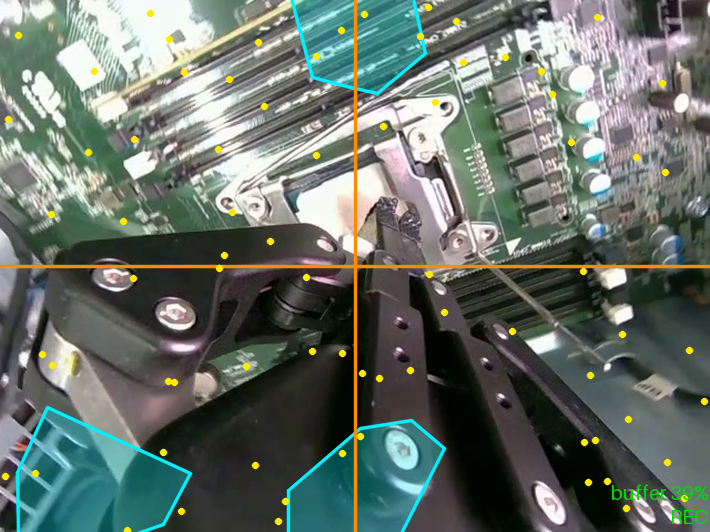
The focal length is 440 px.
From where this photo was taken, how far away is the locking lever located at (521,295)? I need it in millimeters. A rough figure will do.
approximately 195 millimetres
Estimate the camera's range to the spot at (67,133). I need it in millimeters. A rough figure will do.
approximately 170 millimetres
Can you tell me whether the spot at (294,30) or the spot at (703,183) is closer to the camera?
the spot at (294,30)
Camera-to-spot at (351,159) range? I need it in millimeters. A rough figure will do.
approximately 168 millimetres
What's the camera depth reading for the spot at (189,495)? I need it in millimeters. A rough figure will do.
approximately 51 millimetres
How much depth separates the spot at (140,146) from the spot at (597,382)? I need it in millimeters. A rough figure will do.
approximately 27 millimetres
